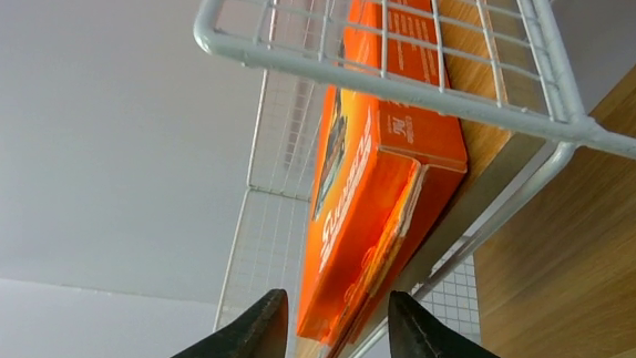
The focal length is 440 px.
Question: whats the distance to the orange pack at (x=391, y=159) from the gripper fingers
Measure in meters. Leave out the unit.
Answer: 0.063

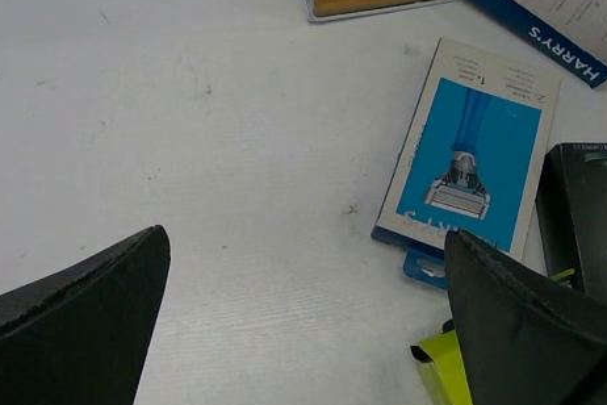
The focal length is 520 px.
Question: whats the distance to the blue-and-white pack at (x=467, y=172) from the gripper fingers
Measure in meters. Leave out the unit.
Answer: 0.287

